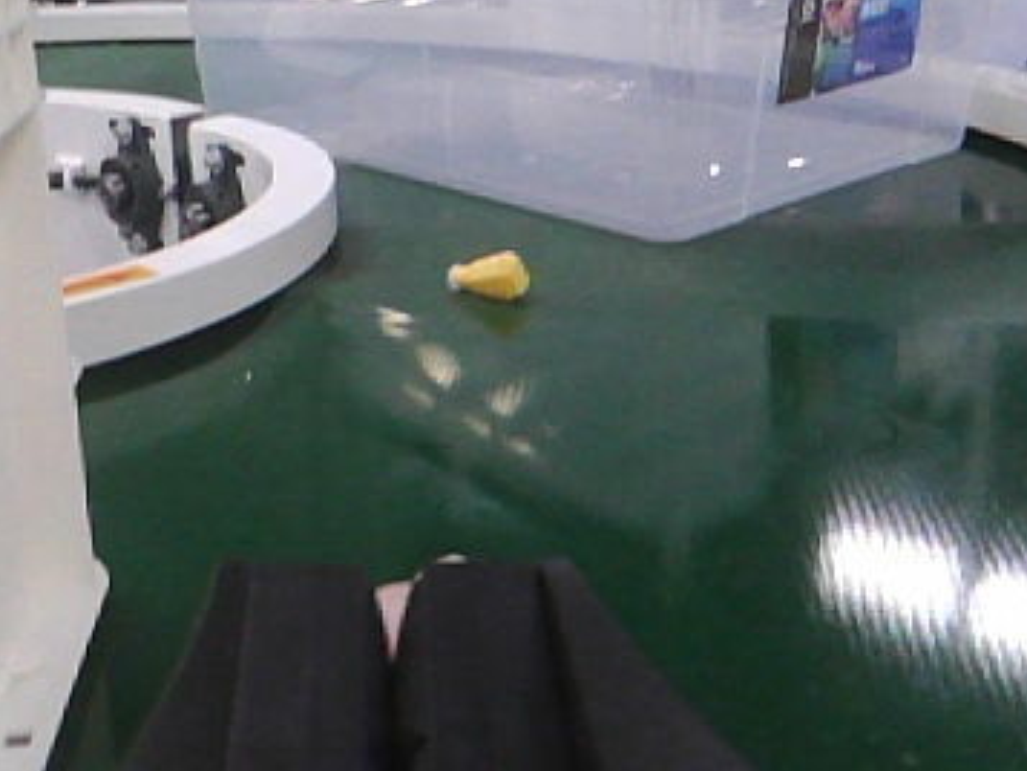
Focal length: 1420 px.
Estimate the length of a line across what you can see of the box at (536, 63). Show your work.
Real size ≈ 57.6 cm
Edges: (202, 63), (947, 63)
Apparent size = 947 − 202 = 745 px
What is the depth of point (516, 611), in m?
0.11
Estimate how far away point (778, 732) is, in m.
0.40
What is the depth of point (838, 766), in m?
0.39
